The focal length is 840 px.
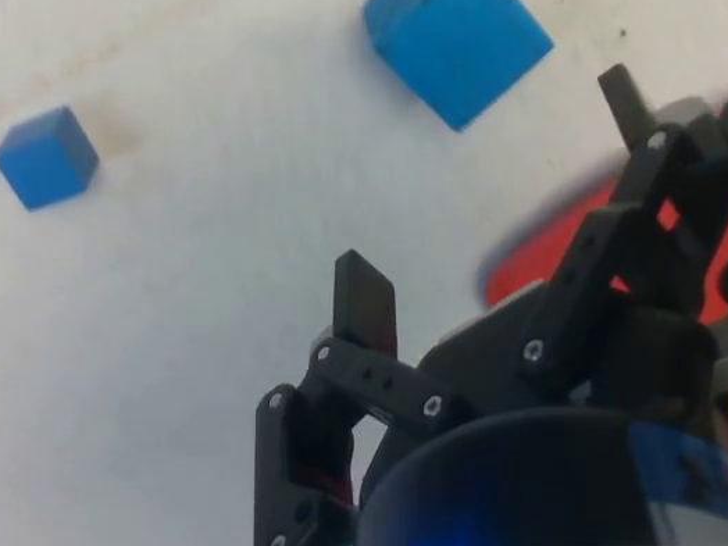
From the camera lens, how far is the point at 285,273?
1.399 ft

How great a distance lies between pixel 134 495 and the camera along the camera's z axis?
507 millimetres

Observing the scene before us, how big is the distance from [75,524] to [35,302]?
0.167 m

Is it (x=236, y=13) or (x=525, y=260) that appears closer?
(x=236, y=13)

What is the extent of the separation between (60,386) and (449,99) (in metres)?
0.270

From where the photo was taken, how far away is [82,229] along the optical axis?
406 mm

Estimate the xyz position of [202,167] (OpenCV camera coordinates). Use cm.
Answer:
(-7.5, -4.9, 39.2)

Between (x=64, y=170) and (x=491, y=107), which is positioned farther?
(x=491, y=107)

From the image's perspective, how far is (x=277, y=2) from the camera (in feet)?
1.158

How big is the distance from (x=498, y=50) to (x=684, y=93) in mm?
120

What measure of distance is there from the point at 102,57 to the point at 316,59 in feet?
0.295

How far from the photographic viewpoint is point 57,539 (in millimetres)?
525

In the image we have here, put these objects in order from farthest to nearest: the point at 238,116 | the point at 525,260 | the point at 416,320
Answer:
the point at 416,320 → the point at 525,260 → the point at 238,116

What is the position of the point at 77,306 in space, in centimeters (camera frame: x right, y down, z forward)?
(-14.5, 1.7, 43.0)

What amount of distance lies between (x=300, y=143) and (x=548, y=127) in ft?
0.374

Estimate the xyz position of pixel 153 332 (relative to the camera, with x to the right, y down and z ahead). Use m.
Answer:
(-0.110, 0.031, 0.442)

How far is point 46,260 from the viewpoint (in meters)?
0.414

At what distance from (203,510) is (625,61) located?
0.351m

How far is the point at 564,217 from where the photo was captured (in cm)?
40.5

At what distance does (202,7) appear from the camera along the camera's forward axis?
0.352m

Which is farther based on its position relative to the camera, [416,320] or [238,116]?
[416,320]

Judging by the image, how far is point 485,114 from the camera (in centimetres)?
38.6

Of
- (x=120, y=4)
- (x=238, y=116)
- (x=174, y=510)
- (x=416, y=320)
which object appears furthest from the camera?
(x=174, y=510)
